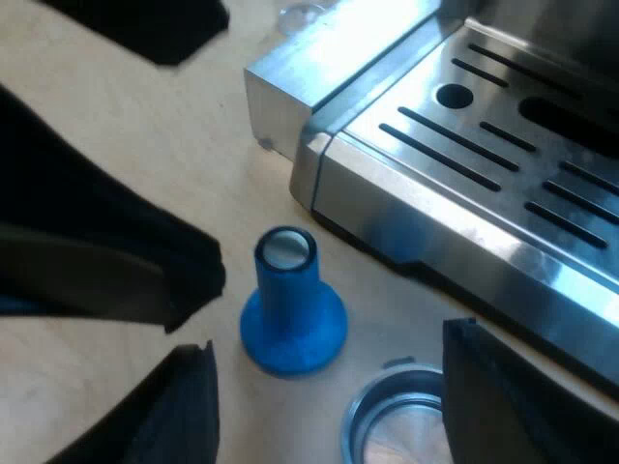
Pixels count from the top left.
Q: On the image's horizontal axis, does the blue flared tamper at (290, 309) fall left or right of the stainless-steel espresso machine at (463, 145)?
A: Left.
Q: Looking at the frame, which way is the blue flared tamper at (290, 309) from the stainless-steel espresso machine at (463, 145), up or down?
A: Down.
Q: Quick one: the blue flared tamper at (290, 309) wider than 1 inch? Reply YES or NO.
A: YES.
